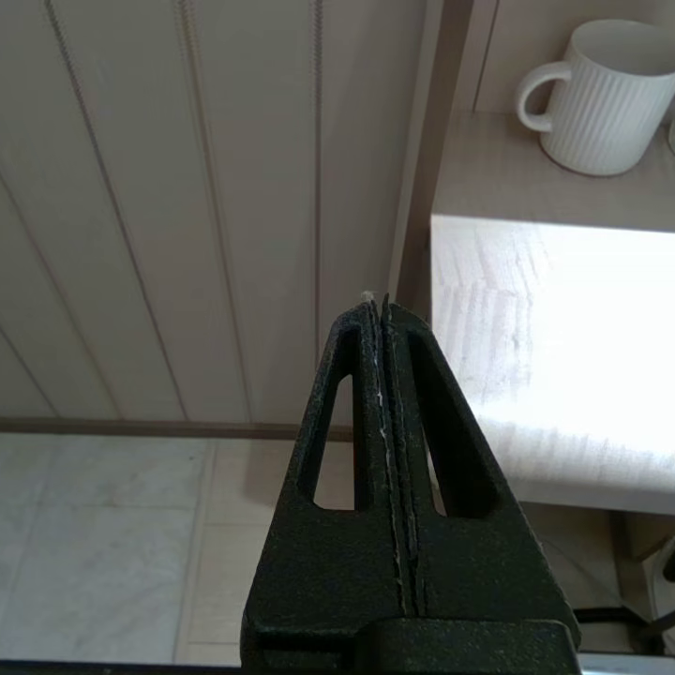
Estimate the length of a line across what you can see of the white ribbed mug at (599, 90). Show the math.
True span ≈ 10.8 cm
Edge pixels: (550, 64), (659, 123)
Span in the image = √((659 - 550)² + (123 - 64)²) = 124 px
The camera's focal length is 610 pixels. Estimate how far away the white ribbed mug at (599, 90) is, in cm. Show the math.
Depth = focal length · true span / span in the image = 610 · 10.8 / 124 = 53.1 cm
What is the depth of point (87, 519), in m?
1.152
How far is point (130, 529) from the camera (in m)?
1.142
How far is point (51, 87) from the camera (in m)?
0.644
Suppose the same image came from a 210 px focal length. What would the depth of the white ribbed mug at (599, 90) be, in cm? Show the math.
Depth = focal length · true span / span in the image = 210 · 10.8 / 124 = 18.3 cm
